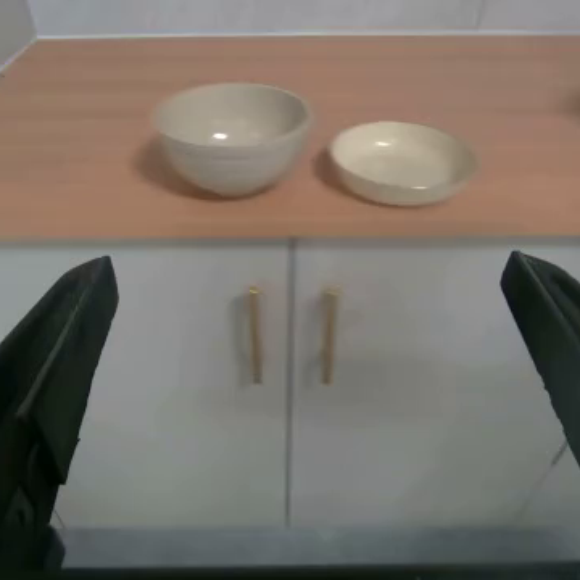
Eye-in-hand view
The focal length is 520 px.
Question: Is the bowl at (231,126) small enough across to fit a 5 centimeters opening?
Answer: no

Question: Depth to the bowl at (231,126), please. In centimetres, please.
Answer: 56.2

